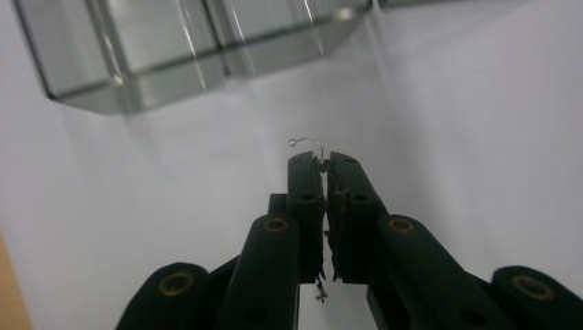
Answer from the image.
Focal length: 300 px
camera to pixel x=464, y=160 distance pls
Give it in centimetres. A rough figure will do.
17 centimetres, roughly.
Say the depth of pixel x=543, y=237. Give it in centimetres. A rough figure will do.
It's 17 centimetres away.
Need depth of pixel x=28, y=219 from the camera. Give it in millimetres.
The camera is 143 millimetres from pixel x=28, y=219.
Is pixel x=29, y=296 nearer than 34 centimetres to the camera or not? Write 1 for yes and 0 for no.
1
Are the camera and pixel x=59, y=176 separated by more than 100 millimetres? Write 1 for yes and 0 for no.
1
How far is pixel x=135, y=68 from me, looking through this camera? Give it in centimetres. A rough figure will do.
Approximately 15 centimetres.
